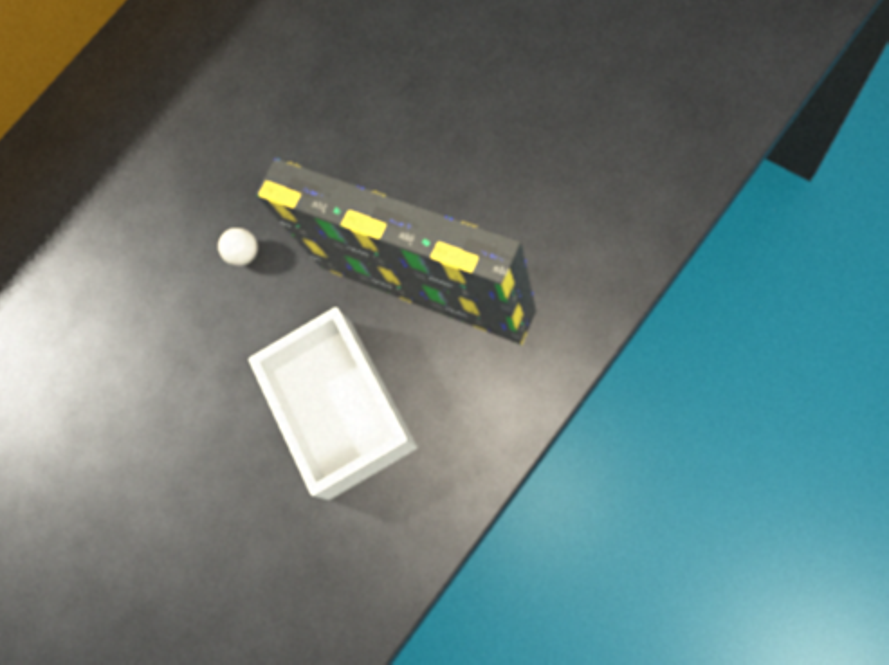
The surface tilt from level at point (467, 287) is 90°.
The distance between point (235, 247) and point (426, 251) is 0.283 metres.
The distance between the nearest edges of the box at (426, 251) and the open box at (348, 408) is 0.042 metres.
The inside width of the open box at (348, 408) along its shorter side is 0.085 metres.
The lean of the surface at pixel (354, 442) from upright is 90°.
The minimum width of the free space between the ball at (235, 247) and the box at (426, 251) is 0.071 metres.
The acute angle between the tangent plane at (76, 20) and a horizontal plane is 90°.
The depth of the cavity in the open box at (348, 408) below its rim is 0.041 metres.
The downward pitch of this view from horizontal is 70°.
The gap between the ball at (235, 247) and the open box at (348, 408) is 0.115 metres.
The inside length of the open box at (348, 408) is 0.136 metres.
